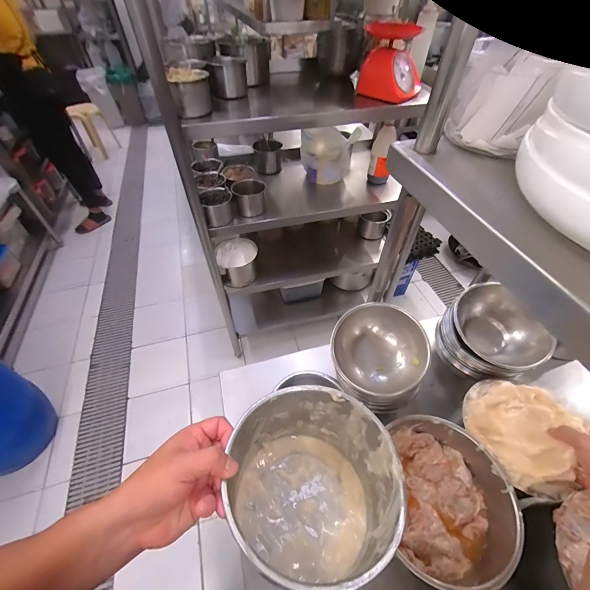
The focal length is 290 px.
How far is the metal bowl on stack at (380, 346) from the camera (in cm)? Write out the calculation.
Edge pixels: (330, 352), (430, 352)
Physical size ~ 17.6 cm
Apparent size = 430 - 330 = 100 px
Distance from the camera = focal length * physical size / apparent size = 290 * 17.6 / 100 = 51.0 cm
